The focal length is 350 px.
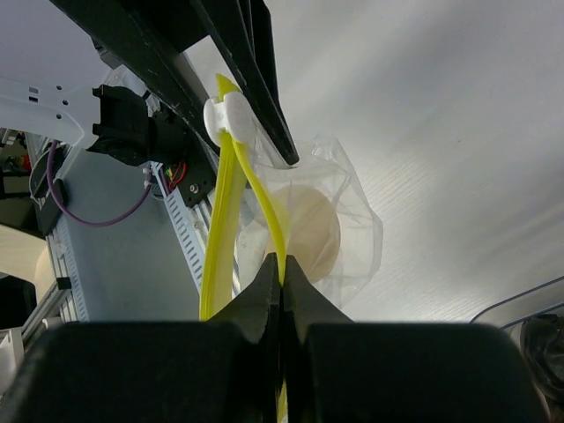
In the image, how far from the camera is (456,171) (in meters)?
0.31

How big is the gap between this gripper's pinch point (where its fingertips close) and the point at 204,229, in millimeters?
372

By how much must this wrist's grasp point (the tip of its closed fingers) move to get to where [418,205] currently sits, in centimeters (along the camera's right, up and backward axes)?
(12.7, 2.8, -17.7)

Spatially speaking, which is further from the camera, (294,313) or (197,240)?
(197,240)

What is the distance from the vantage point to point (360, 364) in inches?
1.22

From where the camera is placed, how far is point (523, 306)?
0.891 ft

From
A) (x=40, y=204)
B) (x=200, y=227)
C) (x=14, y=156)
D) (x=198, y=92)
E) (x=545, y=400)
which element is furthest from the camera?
(x=14, y=156)

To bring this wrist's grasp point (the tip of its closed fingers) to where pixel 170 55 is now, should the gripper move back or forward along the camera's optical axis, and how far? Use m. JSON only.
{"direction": "back", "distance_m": 0.031}

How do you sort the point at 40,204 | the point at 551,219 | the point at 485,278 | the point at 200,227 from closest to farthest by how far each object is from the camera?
1. the point at 551,219
2. the point at 485,278
3. the point at 200,227
4. the point at 40,204

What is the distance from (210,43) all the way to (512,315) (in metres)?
0.52

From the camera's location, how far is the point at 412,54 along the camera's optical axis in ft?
1.11

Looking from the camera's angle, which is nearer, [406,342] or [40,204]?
[406,342]

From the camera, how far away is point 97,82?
0.72 m

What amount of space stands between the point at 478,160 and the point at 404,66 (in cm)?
12.2

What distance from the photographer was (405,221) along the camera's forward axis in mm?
333

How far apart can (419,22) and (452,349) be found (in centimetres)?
38.4

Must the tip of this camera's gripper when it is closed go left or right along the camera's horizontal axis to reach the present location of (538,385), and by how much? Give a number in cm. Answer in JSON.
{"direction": "right", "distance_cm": 16.8}

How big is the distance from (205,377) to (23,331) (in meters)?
1.09

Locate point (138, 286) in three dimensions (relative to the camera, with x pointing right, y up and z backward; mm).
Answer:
(-256, -125, -598)

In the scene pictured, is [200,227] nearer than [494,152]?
No

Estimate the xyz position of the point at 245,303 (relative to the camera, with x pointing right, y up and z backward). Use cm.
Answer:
(-1.0, -2.3, -9.0)

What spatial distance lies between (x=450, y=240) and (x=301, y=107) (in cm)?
22.7

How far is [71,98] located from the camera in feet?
1.28

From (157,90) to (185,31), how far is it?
4.3 centimetres

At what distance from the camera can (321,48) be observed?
1.326 ft

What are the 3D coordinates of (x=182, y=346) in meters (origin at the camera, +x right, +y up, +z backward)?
(-0.010, -0.012, -0.032)

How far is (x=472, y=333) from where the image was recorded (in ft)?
0.11
